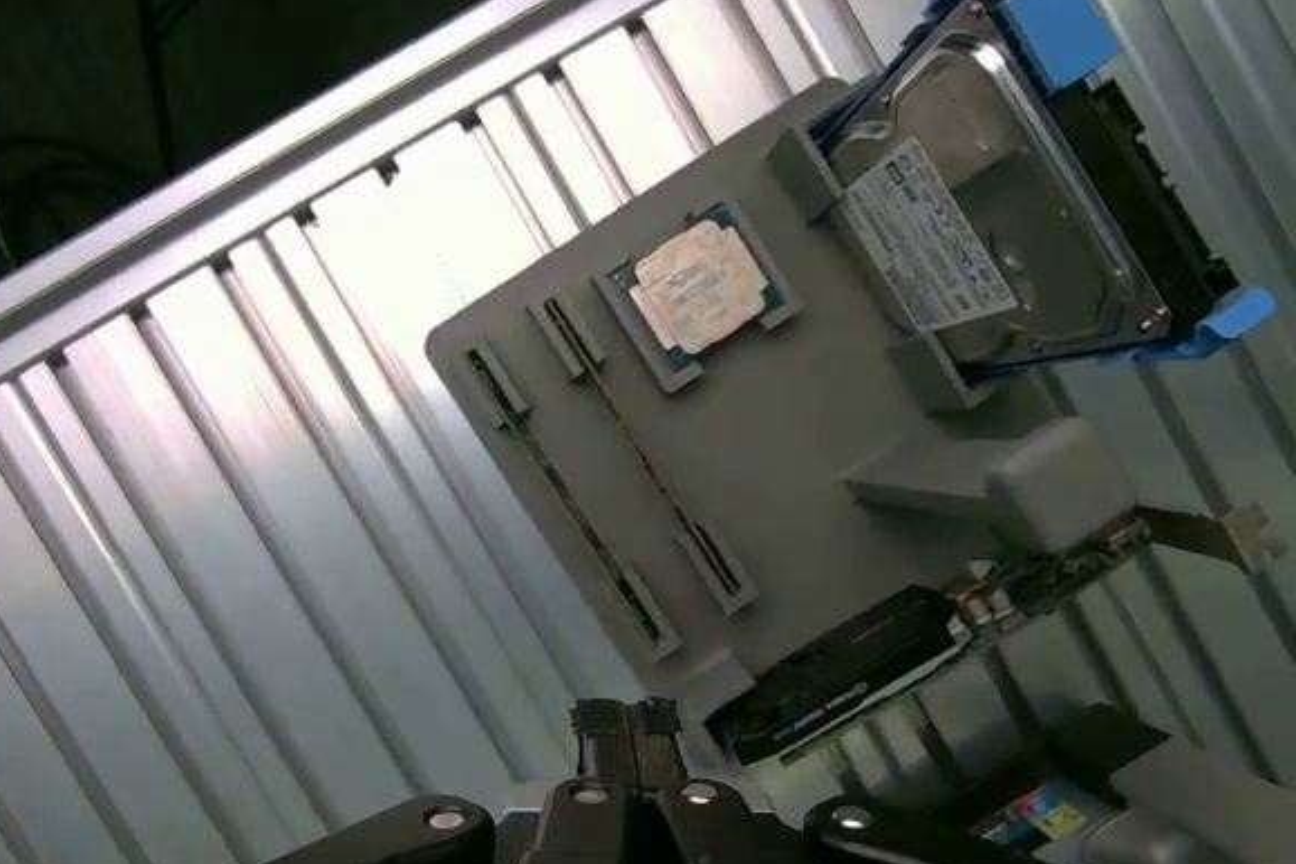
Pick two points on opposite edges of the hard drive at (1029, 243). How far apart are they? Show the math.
True size ≈ 10.1 cm
Edges: (911, 48), (1094, 351)
Apparent size = √((1094 − 911)² + (351 − 48)²) = 354 px
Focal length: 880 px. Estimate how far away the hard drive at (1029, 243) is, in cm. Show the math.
Distance = focal length × true size / apparent size = 880 × 10.1 / 354 = 25.1 cm
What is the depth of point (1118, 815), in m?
0.322
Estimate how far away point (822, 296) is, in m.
0.360
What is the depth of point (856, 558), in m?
0.362
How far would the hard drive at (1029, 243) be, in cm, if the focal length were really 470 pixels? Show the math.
Distance = focal length × true size / apparent size = 470 × 10.1 / 354 = 13.4 cm
